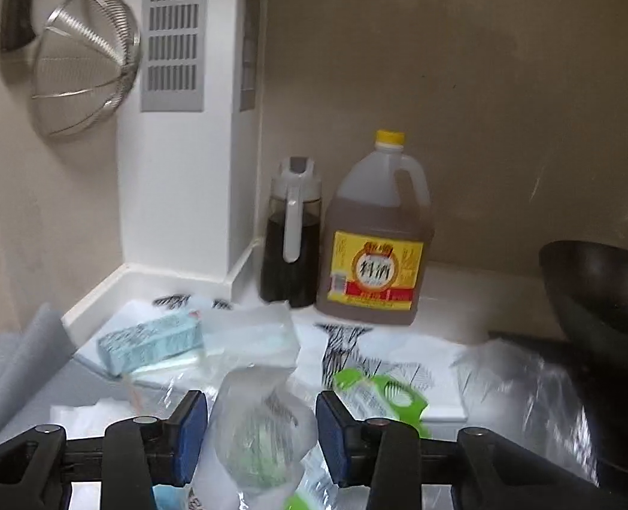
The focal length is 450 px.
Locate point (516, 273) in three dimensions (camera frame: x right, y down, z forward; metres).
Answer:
(0.345, 0.026, 0.700)

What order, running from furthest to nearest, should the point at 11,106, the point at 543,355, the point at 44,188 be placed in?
the point at 543,355 → the point at 44,188 → the point at 11,106

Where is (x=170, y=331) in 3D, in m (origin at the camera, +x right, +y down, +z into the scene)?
(-0.165, 0.088, 0.491)

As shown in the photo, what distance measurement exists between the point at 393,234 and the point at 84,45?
1.420ft

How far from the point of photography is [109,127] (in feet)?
1.653

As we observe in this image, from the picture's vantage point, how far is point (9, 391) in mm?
335

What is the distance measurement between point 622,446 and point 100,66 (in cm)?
71.0

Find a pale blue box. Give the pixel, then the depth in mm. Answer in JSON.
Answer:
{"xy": [152, 342], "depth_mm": 470}

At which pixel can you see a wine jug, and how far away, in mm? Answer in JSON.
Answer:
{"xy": [377, 246], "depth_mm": 584}

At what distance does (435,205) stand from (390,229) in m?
0.150

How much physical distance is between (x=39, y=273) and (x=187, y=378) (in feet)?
0.654

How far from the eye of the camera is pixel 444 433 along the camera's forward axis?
41.3 centimetres

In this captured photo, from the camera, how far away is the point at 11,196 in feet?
1.161

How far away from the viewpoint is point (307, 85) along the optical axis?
2.161ft

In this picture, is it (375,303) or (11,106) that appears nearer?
(11,106)

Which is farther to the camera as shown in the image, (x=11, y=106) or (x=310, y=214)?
(x=310, y=214)

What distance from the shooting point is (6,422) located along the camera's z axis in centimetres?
32.4

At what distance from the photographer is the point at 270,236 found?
626mm

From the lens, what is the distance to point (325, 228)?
24.01 inches

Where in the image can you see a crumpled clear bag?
(260,426)

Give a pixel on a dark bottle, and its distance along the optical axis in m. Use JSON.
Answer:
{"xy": [290, 246], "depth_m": 0.602}
